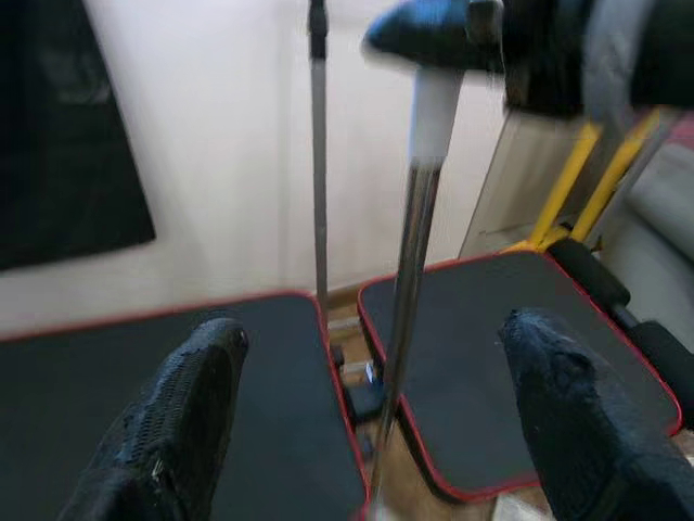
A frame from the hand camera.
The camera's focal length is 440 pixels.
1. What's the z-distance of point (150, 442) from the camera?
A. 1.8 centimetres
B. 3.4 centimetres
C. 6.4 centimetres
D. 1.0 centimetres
C
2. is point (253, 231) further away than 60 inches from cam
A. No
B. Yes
A
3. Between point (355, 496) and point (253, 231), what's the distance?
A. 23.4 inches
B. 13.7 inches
A
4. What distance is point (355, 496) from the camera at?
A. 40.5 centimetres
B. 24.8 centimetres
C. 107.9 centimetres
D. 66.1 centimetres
A
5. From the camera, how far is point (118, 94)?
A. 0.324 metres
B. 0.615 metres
B
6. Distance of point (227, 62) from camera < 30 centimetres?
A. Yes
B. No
B
